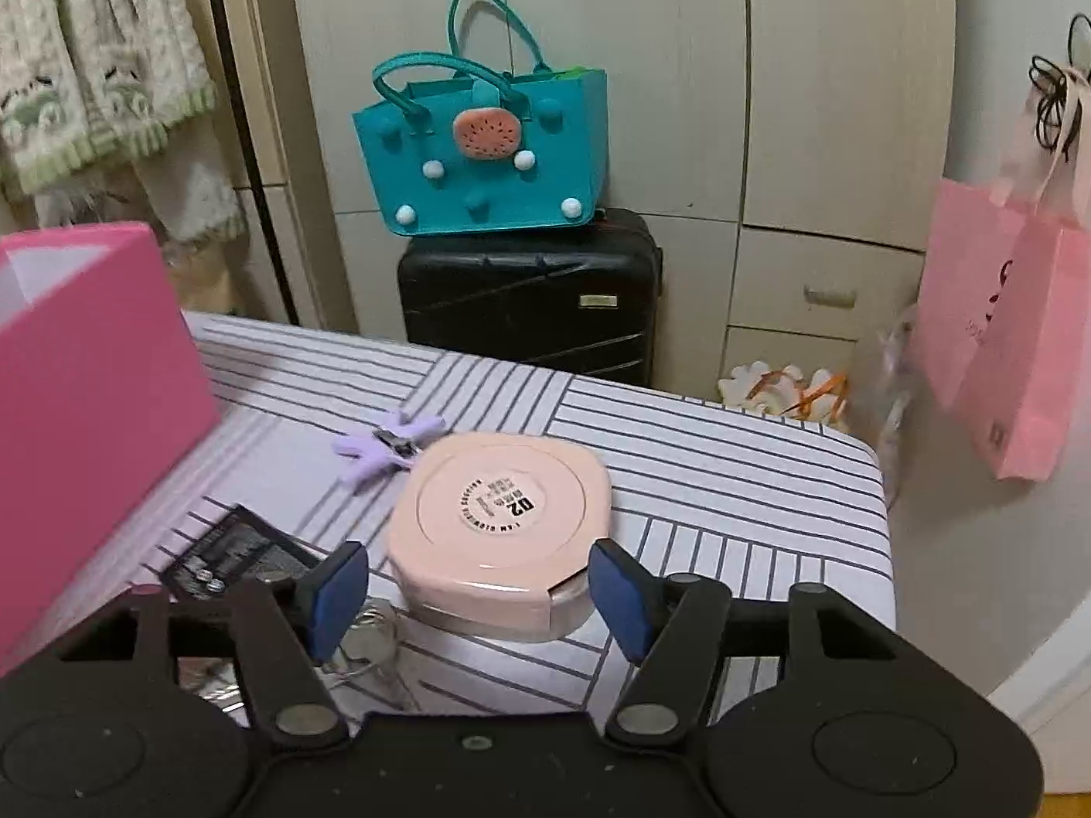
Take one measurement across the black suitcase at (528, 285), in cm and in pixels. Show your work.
True size ≈ 35.4 cm
Edges: (397, 271), (658, 300)
Size in pixels = √((658 − 397)² + (300 − 271)²) = 263 px
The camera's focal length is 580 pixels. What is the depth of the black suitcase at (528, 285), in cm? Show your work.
Depth = focal length × true size / size in pixels = 580 × 35.4 / 263 = 78.1 cm
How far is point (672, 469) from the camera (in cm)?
23.1
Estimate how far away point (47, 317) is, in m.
0.175
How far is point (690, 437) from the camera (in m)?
0.245
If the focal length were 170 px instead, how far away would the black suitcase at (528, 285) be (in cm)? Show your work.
Depth = focal length × true size / size in pixels = 170 × 35.4 / 263 = 22.9 cm
